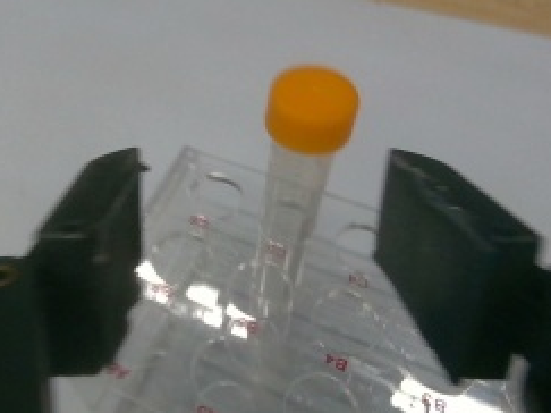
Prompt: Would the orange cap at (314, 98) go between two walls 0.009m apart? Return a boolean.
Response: false

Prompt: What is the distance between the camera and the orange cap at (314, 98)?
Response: 11.2cm, roughly.

